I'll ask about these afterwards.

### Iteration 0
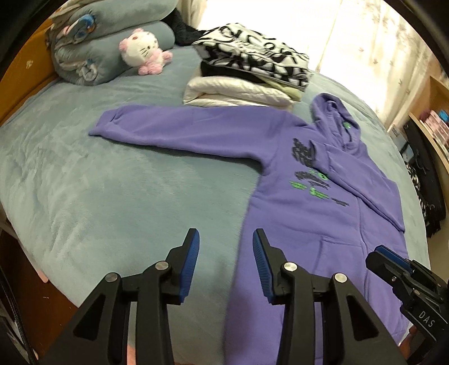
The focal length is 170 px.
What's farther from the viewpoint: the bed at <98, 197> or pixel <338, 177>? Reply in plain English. Between pixel <338, 177> and the bed at <98, 197>, the one that lies farther from the camera is pixel <338, 177>.
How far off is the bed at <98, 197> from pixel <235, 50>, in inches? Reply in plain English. The 3D distance between pixel <235, 50> and the bed at <98, 197> comes to 15.4 inches.

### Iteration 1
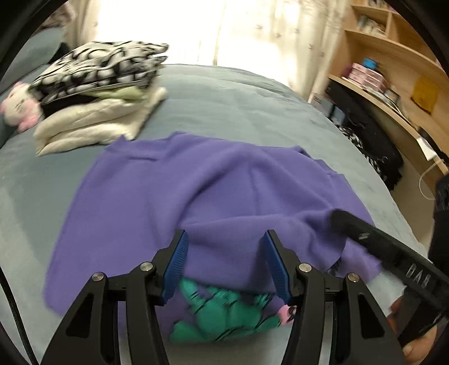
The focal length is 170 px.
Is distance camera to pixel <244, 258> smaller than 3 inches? No.

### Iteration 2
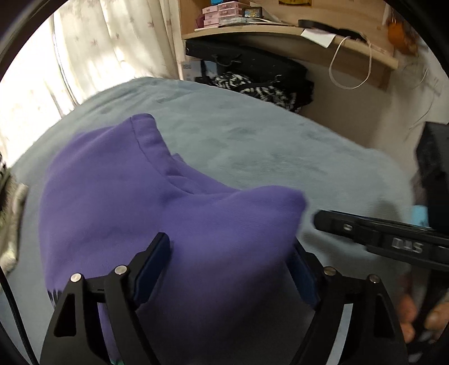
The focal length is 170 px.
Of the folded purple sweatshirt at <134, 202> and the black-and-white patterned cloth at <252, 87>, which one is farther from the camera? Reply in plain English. Of the black-and-white patterned cloth at <252, 87> and the folded purple sweatshirt at <134, 202>, the one with the larger depth is the black-and-white patterned cloth.
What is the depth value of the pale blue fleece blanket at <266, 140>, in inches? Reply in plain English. Seen from the camera, the pale blue fleece blanket at <266, 140> lies at a depth of 12.2 inches.
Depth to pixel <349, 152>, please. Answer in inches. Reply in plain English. Relative to the camera, pixel <349, 152> sits at a depth of 11.0 inches.
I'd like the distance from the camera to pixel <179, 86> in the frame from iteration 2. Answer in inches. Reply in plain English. Pixel <179, 86> in the frame from iteration 2 is at a depth of 23.0 inches.
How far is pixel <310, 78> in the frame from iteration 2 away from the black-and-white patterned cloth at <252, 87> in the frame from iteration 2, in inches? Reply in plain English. A string stretched from pixel <310, 78> in the frame from iteration 2 to the black-and-white patterned cloth at <252, 87> in the frame from iteration 2 would measure 14.6 inches.
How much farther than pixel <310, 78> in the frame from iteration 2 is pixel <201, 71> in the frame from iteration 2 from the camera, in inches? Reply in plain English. The depth gap between pixel <310, 78> in the frame from iteration 2 and the farther pixel <201, 71> in the frame from iteration 2 is 7.8 inches.
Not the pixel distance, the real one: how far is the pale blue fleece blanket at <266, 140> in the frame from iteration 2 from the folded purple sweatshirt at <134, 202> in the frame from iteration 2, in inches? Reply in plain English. From the pale blue fleece blanket at <266, 140> in the frame from iteration 2 to the folded purple sweatshirt at <134, 202> in the frame from iteration 2 it is 10.1 inches.
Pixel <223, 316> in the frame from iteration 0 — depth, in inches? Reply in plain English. Pixel <223, 316> in the frame from iteration 0 lies at roughly 6.6 inches from the camera.
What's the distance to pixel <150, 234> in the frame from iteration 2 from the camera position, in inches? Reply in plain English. The camera depth at pixel <150, 234> in the frame from iteration 2 is 4.8 inches.
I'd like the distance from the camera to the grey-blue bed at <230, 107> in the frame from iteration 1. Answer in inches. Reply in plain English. The distance between the lens and the grey-blue bed at <230, 107> in the frame from iteration 1 is 19.5 inches.
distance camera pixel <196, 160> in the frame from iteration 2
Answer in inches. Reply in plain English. The image puts pixel <196, 160> in the frame from iteration 2 at a depth of 11.2 inches.
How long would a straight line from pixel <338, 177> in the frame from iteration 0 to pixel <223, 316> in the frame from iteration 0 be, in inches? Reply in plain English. The distance from pixel <338, 177> in the frame from iteration 0 to pixel <223, 316> in the frame from iteration 0 is 13.9 inches.
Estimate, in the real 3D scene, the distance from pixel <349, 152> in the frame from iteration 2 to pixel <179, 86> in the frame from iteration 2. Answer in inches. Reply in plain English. The Euclidean distance from pixel <349, 152> in the frame from iteration 2 to pixel <179, 86> in the frame from iteration 2 measures 24.7 inches.
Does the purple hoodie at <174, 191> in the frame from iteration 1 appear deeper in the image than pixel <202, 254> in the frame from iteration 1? Yes.
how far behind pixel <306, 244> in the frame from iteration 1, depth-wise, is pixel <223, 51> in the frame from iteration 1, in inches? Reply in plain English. The extra depth of pixel <223, 51> in the frame from iteration 1 over pixel <306, 244> in the frame from iteration 1 is 31.5 inches.
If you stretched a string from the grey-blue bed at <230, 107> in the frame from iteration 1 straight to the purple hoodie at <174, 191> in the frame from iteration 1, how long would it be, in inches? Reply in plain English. The direct distance between the grey-blue bed at <230, 107> in the frame from iteration 1 and the purple hoodie at <174, 191> in the frame from iteration 1 works out to 16.7 inches.
